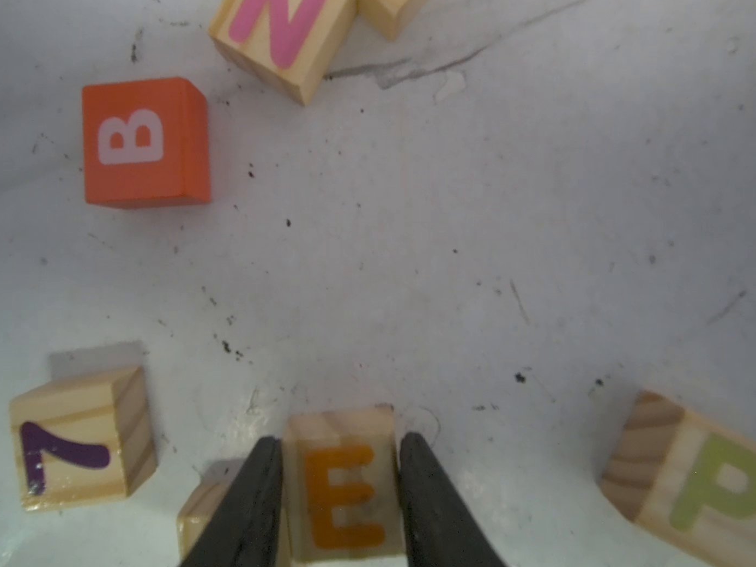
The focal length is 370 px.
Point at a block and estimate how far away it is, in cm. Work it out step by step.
Location: (697, 483)
Edge pixels: (672, 543), (728, 430)
Apparent span = √((728 - 672)² + (543 - 430)²) = 126 px
Real span ≈ 2.9 cm
Depth = focal length · real span / apparent span = 370 · 2.9 / 126 = 8.5 cm
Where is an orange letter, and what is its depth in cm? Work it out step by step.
Location: (360, 536)
Edge pixels: (308, 503), (374, 494)
Apparent span = √((374 - 308)² + (503 - 494)²) = 67 px
Real span ≈ 1.6 cm
Depth = focal length · real span / apparent span = 370 · 1.6 / 67 = 8.8 cm
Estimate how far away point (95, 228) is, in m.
0.113
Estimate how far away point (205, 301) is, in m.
0.110
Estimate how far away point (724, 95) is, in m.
0.101
